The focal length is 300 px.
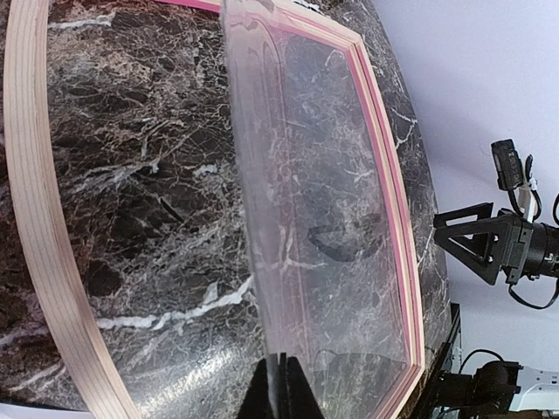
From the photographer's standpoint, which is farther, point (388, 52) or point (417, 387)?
point (388, 52)

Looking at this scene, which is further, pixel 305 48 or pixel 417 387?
pixel 417 387

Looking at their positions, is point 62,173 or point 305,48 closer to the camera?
point 62,173

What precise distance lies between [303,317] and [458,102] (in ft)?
1.615

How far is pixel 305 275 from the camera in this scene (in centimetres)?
20.8

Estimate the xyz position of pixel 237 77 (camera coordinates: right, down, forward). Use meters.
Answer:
(-0.023, -0.088, 0.183)

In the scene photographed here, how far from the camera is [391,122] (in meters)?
0.367

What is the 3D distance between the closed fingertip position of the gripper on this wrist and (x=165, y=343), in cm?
7.0

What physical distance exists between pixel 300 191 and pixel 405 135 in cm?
27.2

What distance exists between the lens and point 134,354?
121mm

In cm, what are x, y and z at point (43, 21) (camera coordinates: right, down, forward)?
(-11.0, -9.1, 9.4)

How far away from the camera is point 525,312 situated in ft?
1.476

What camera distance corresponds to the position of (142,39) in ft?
0.461

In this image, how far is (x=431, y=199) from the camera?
0.453 meters

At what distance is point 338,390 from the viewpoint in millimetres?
224

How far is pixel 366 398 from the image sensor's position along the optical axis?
254 mm

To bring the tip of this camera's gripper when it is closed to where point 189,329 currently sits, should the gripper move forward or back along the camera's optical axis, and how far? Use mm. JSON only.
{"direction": "forward", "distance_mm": 52}

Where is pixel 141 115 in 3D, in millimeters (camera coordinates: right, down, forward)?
(-67, -49, 139)

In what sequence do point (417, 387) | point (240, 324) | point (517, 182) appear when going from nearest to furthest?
point (240, 324)
point (517, 182)
point (417, 387)

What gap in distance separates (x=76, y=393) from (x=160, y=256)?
0.080 metres

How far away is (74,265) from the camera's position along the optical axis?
0.352ft

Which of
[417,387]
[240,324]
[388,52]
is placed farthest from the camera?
[388,52]

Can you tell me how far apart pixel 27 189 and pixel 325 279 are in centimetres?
20.1

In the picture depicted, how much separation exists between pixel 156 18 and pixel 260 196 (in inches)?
5.16

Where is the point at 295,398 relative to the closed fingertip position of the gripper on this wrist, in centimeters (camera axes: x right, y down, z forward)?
(0.3, -0.7, -2.7)

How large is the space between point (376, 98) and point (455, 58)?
0.965ft

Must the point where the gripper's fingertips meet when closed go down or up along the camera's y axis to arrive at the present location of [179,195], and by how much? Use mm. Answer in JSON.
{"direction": "up", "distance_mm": 62}
